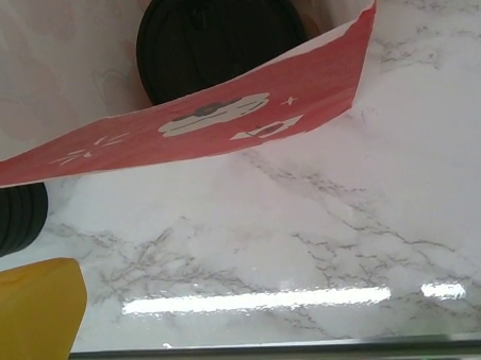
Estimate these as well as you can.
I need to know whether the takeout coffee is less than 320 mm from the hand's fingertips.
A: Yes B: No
A
